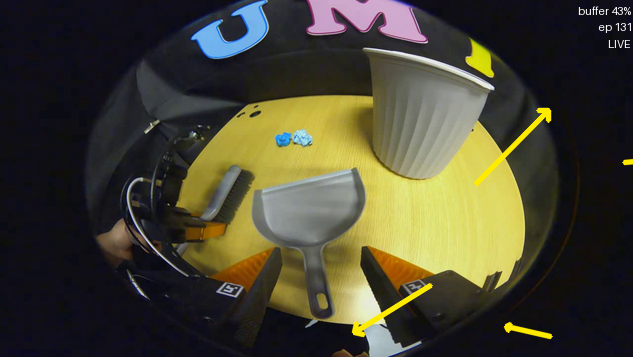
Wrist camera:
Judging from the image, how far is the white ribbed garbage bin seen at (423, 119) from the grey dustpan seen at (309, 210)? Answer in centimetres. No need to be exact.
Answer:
25
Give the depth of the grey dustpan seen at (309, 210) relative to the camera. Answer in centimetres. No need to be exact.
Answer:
28
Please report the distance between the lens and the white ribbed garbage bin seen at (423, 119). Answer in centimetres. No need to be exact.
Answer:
17
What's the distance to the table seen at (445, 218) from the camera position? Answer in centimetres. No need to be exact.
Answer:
23
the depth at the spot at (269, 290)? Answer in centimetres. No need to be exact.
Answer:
9
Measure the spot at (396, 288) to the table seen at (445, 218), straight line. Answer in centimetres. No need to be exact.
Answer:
26
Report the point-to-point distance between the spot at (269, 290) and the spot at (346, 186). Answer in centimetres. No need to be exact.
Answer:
24
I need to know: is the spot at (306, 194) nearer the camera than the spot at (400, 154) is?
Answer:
No
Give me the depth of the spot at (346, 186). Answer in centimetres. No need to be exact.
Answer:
30
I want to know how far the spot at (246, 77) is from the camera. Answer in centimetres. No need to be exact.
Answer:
47
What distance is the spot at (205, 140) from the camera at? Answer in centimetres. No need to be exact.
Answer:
72
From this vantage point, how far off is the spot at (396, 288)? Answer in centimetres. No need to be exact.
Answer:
7
